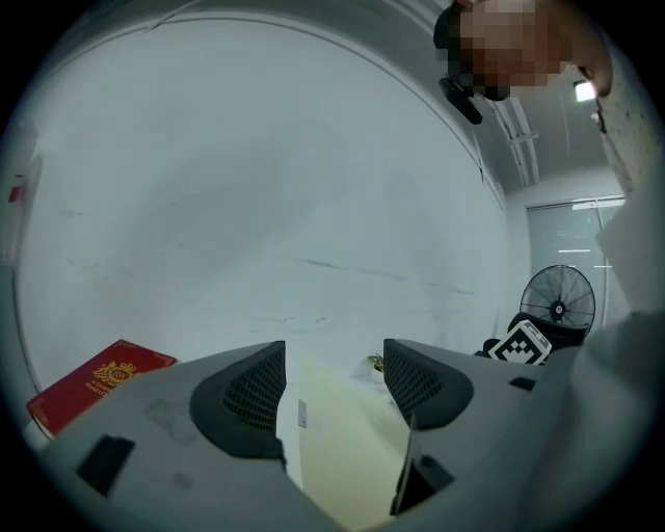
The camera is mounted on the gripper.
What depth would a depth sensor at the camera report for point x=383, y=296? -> About 432 millimeters.
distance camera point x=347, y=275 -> 383 millimeters, roughly.
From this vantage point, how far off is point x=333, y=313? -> Point x=333, y=313 sits about 367 millimeters away.
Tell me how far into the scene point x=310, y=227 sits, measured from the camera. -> I'd estimate 343 millimeters.
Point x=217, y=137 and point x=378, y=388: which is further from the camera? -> Point x=378, y=388 is deeper.
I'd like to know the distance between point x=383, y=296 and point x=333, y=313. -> Estimated: 161 millimeters.
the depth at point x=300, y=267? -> I'd say 335 millimeters.
